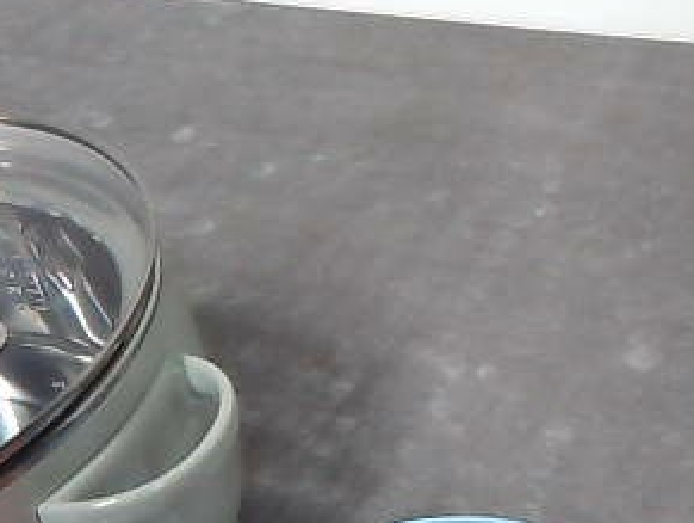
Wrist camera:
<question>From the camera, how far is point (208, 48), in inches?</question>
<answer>33.1 in.</answer>
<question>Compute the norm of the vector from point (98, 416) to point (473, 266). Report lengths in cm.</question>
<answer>28.6 cm.</answer>
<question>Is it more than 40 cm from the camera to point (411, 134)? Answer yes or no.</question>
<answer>Yes.</answer>
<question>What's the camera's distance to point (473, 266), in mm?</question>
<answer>580 mm.</answer>
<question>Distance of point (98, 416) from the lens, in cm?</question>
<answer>33.6 cm.</answer>
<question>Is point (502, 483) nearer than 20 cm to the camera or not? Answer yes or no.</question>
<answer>No.</answer>
